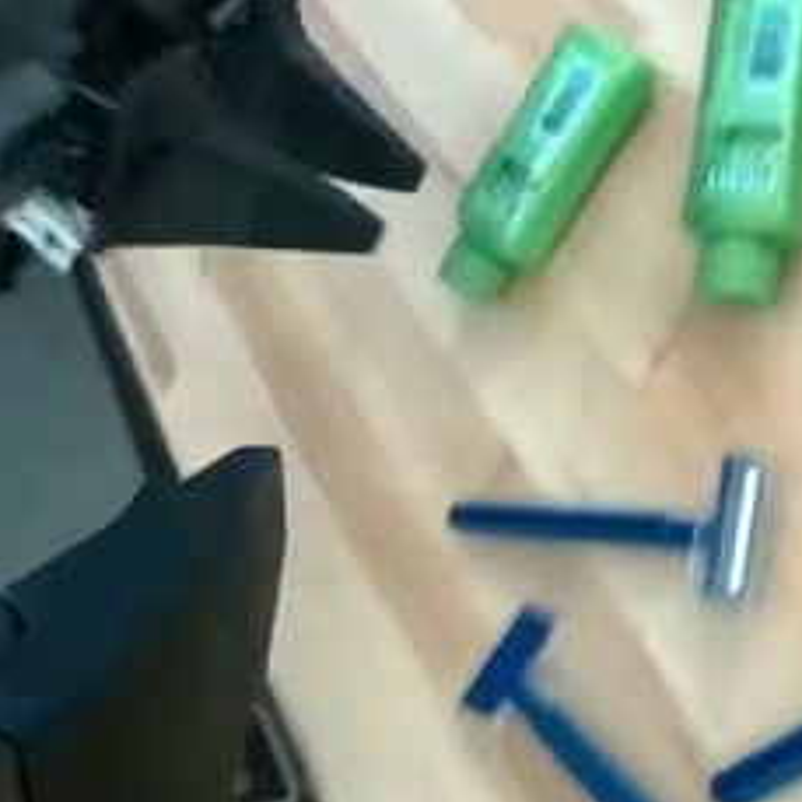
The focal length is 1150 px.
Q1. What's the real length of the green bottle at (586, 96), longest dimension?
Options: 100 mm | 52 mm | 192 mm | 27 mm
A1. 100 mm

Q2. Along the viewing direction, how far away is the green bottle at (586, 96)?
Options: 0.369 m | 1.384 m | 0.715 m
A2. 0.369 m

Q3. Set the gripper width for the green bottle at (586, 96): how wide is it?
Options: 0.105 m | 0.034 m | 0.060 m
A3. 0.034 m

